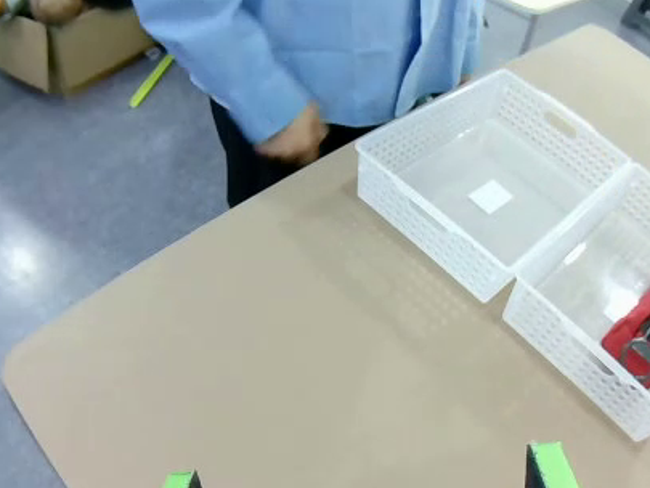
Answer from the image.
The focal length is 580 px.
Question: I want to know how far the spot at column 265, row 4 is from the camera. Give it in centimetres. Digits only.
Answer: 62.4

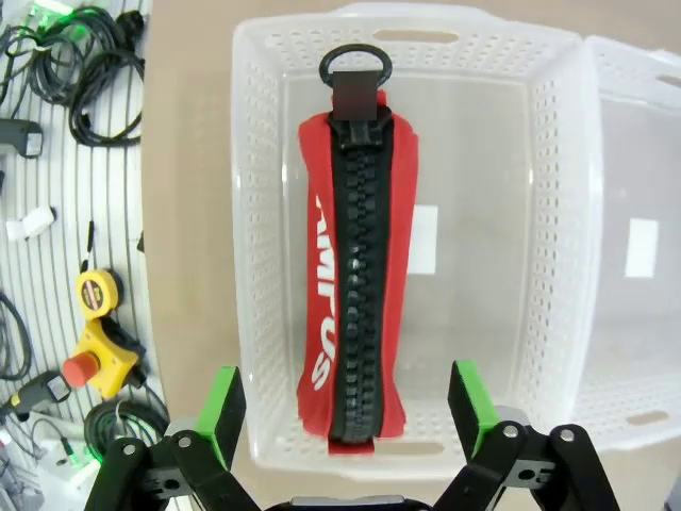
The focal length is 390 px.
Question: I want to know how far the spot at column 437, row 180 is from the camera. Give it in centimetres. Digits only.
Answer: 27.1

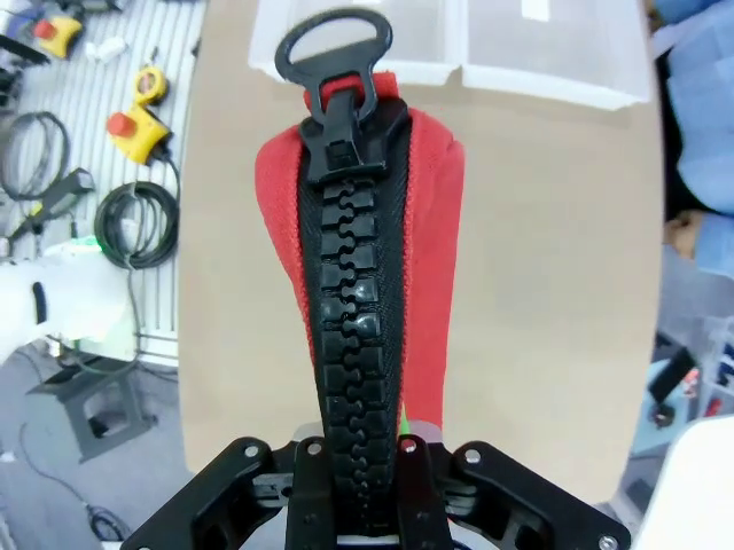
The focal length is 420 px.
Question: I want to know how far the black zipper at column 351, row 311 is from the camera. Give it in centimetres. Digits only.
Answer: 9.3

